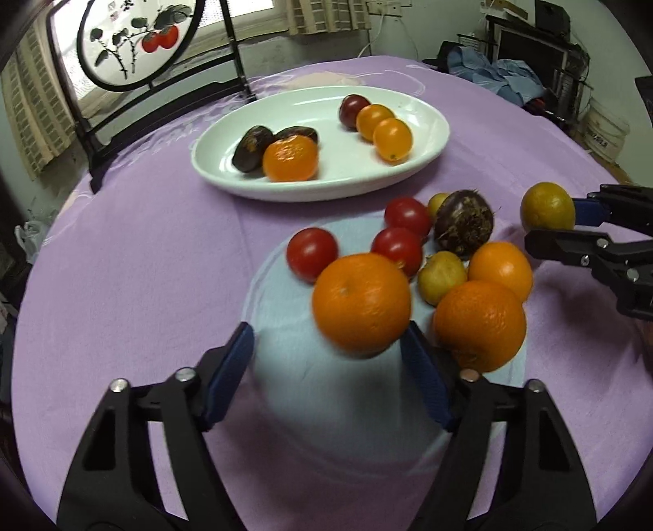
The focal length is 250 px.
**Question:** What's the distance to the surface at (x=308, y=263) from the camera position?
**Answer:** ~13.0 cm

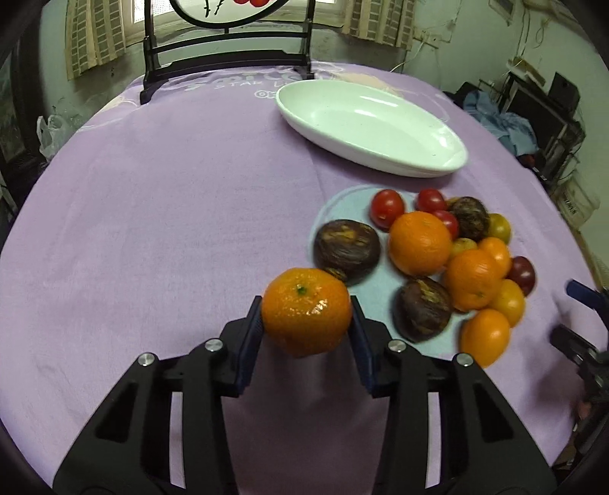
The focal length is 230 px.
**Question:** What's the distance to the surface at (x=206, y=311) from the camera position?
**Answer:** ~12.2 cm

